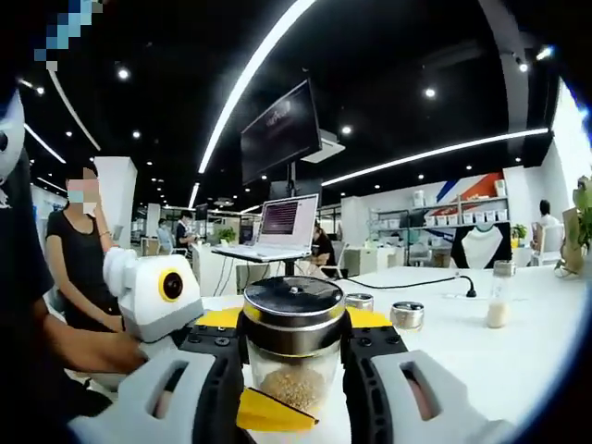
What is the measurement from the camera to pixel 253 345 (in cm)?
8.5

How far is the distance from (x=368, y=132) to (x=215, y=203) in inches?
214.28

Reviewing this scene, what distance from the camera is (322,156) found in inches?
140.03

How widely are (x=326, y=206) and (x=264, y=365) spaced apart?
625.0 cm

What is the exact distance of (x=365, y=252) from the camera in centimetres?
337.6

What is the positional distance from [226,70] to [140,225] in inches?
250.54

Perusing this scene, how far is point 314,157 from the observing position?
358.9 cm

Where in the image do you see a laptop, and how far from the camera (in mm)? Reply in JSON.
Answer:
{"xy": [281, 228], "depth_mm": 888}

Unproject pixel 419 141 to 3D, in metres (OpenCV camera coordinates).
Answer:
(2.647, -1.705, 3.246)

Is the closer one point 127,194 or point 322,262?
point 322,262

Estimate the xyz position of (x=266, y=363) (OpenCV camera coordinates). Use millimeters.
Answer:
(-14, 74, 82)

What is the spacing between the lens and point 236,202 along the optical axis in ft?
21.044

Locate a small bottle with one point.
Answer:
[500, 297]

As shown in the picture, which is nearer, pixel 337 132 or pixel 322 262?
pixel 322 262

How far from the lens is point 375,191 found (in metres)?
5.775

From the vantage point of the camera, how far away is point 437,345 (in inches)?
7.72

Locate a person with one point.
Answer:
(83, 259)

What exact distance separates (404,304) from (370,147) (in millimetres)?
4352

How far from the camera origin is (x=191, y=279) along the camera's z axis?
0.151 meters
